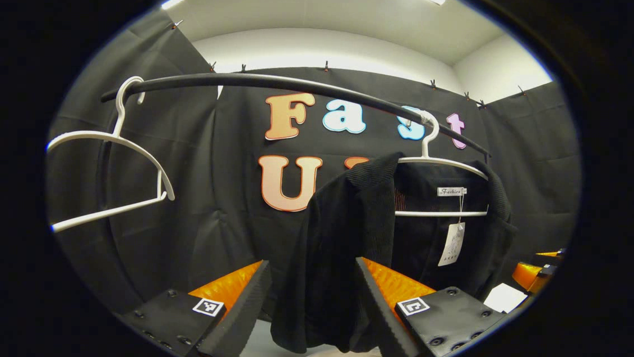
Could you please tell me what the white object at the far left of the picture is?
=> It is a white clothes hanger.
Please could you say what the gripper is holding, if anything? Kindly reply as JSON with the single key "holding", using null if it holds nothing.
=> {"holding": null}
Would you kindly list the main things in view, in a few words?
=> Hangers, black garment, tags, rail, colourful letters, black curtain, gripper fingers
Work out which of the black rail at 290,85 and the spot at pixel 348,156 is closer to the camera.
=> The black rail at 290,85.
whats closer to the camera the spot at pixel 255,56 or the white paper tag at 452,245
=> The white paper tag at 452,245.
